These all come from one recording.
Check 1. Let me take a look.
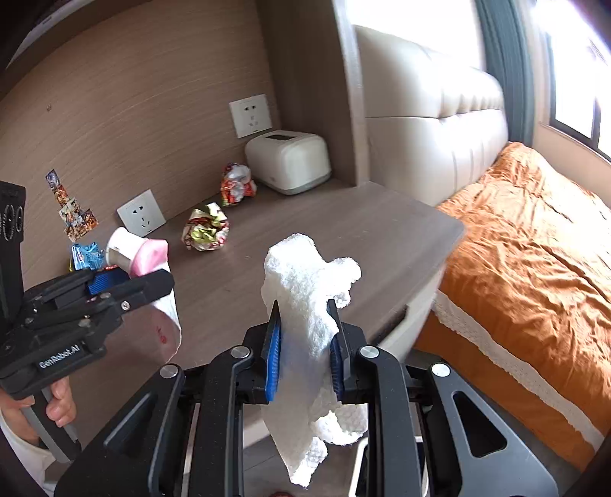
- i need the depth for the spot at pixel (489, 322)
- 45.2 centimeters
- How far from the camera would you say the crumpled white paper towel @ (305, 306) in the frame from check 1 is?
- 10.0 centimeters
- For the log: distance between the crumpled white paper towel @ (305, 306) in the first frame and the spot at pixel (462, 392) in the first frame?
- 7.3 centimeters
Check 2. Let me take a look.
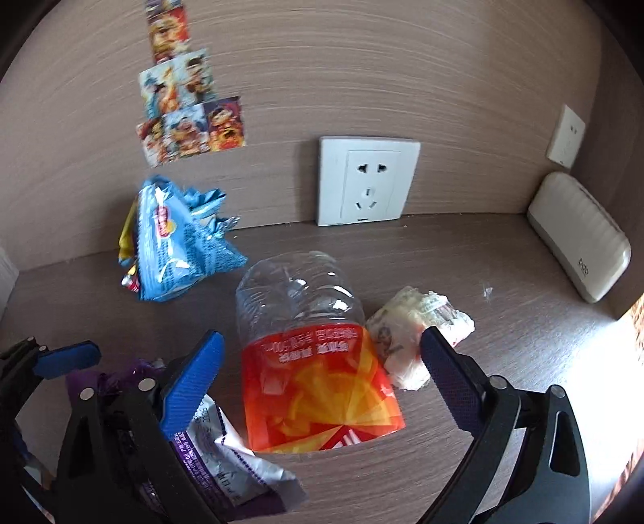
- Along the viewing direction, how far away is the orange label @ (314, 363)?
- 9.9 centimeters
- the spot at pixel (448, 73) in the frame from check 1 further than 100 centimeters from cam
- No
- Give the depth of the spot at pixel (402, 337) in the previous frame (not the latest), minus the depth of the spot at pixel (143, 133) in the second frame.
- 26.3 centimeters
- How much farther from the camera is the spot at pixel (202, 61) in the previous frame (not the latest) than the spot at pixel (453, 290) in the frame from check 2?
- 13.0 centimeters
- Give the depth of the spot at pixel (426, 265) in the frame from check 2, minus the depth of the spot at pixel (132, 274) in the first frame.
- 7.8 centimeters
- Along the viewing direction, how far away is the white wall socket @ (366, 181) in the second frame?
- 19.4 centimeters
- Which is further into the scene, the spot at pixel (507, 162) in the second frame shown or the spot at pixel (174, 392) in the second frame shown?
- The spot at pixel (507, 162) in the second frame shown
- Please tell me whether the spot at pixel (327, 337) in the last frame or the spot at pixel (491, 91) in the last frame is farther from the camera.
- The spot at pixel (491, 91) in the last frame
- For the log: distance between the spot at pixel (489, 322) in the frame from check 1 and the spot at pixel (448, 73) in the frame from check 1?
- 77.9 centimeters
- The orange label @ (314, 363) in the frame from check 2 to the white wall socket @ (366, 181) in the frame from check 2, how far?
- 15.1 centimeters
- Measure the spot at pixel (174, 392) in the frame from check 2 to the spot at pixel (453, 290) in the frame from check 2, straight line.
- 19.9 centimeters
